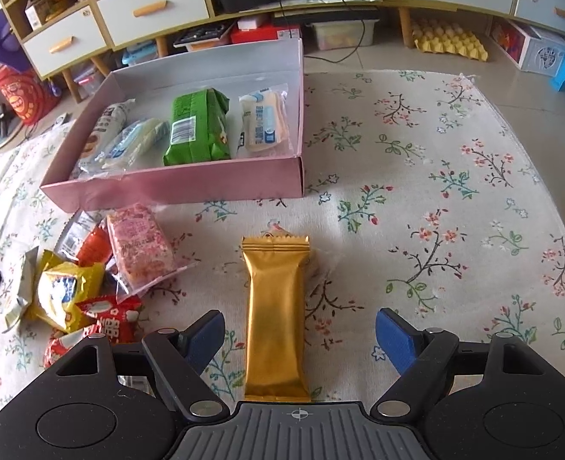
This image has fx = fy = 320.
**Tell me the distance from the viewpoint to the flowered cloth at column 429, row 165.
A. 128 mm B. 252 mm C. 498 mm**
B

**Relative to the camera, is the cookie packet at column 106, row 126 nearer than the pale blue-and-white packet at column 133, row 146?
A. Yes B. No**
B

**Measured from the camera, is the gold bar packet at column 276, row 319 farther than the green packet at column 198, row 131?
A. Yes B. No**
B

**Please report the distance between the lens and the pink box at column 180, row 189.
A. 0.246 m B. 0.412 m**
A

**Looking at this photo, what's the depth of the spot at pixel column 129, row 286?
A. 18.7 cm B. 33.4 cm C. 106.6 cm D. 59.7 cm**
A

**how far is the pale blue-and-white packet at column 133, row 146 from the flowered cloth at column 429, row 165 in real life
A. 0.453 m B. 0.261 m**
B

